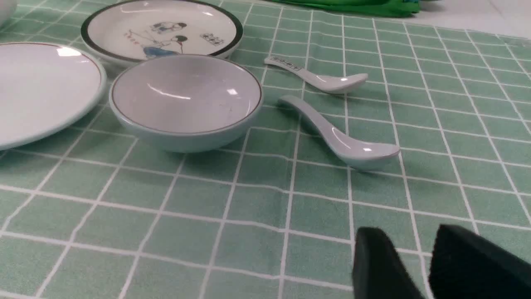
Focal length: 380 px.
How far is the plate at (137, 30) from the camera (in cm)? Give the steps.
Physical span ≈ 18.8 cm
Edge pixels: (82, 37), (240, 23)
Span in the image = √((240 − 82)² + (37 − 23)²) = 159 px
Depth = focal length × physical span ÷ span in the image = 380 × 18.8 ÷ 159 = 44.9 cm
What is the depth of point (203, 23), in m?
0.513
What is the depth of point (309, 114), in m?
0.373
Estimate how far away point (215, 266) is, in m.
0.252
